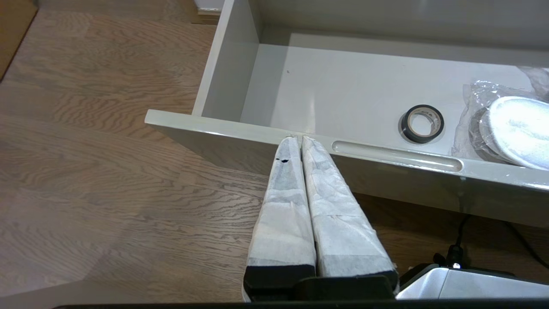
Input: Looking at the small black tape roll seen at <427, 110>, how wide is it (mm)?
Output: approx. 71 mm
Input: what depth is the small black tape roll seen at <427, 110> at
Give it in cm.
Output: approx. 48.1 cm
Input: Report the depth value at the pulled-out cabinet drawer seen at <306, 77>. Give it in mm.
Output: approx. 545 mm
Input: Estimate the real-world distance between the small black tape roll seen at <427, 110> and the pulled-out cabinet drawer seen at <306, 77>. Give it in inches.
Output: approx. 8.9 in
